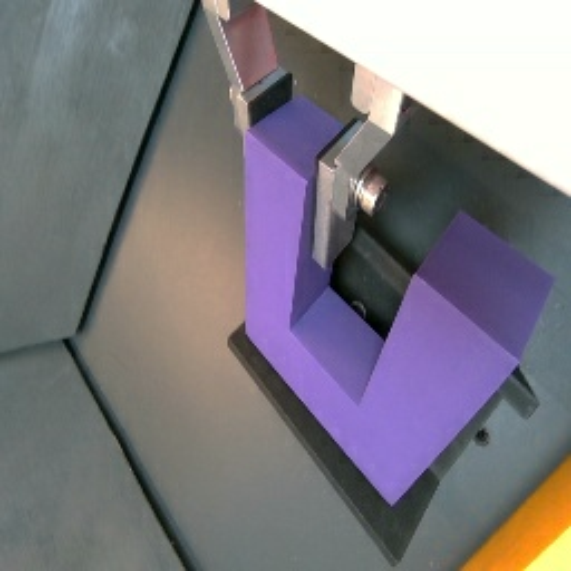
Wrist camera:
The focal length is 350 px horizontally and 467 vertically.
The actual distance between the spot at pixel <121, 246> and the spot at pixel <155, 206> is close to 4.6 cm.
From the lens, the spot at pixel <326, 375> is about 15.7 cm away.
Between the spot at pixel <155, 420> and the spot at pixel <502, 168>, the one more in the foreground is the spot at pixel <502, 168>.
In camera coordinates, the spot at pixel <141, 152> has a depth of 28.4 cm.
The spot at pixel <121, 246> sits 29.7 cm from the camera.
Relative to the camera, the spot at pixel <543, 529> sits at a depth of 14.2 cm.
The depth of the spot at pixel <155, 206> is 27.7 cm.
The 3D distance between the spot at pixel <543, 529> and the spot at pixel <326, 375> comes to 9.9 cm.
